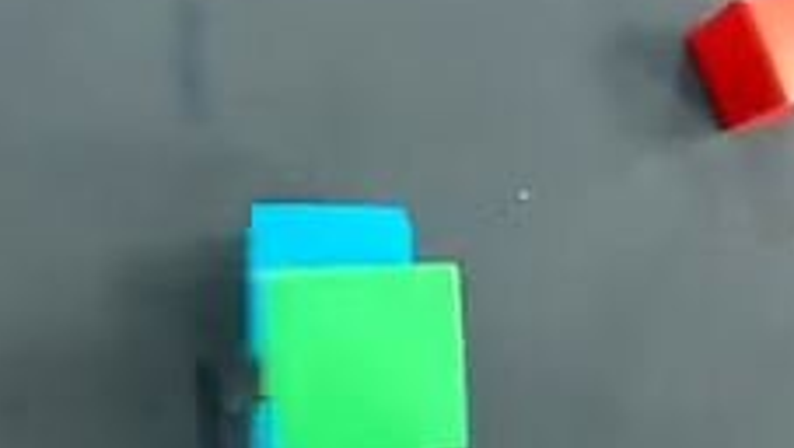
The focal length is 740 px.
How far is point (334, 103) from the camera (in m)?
0.173
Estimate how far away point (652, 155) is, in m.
0.180
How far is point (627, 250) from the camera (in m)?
0.178
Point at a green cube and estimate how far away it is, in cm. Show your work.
Location: (358, 337)
Endpoints: (262, 366), (462, 355)
Apparent size = √((462 − 262)² + (366 − 355)²) = 200 px
Actual size ≈ 3.0 cm
Distance = focal length × actual size ÷ apparent size = 740 × 3.0 ÷ 200 = 11.1 cm
